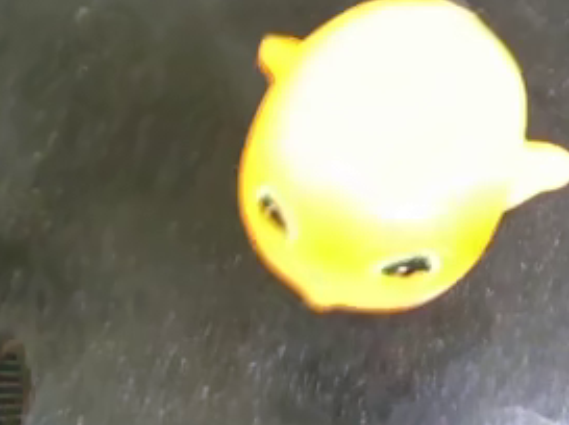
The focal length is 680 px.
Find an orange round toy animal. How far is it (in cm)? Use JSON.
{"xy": [390, 161], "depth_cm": 12.8}
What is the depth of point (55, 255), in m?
0.272
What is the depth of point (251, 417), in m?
0.250
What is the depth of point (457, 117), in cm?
13.0
